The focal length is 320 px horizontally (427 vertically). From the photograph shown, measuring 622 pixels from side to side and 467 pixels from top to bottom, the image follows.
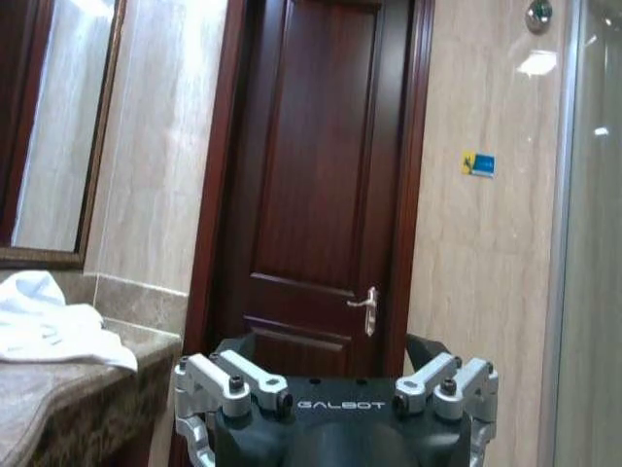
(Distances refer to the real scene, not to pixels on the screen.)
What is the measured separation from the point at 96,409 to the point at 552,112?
1626 millimetres

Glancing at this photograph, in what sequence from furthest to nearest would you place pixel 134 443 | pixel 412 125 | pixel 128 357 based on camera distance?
pixel 412 125
pixel 134 443
pixel 128 357

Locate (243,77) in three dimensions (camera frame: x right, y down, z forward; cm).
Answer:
(-29.5, -48.9, 128.2)

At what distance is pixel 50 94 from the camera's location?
1232mm

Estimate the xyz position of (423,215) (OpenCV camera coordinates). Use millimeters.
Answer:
(393, -62, 1161)

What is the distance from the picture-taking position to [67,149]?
121.5 centimetres

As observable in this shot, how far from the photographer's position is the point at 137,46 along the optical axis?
49.39 inches

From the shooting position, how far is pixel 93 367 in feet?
2.509

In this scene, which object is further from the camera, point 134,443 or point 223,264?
point 223,264

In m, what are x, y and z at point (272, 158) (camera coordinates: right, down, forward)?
(-0.178, -0.245, 1.294)

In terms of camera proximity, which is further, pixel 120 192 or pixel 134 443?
pixel 120 192

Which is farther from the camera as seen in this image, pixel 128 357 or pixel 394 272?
pixel 394 272

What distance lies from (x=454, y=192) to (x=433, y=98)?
27.6 cm

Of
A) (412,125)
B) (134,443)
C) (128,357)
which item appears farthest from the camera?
(412,125)

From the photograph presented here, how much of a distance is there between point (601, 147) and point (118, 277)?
1797 millimetres

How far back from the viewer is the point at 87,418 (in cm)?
74.3

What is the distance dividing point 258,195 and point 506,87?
3.293 ft

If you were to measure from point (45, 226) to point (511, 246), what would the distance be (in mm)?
1744

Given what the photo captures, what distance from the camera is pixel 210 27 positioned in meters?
1.252

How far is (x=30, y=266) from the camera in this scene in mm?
914

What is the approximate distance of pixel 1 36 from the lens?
1.291m

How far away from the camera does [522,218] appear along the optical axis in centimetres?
115.8

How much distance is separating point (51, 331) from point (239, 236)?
630mm
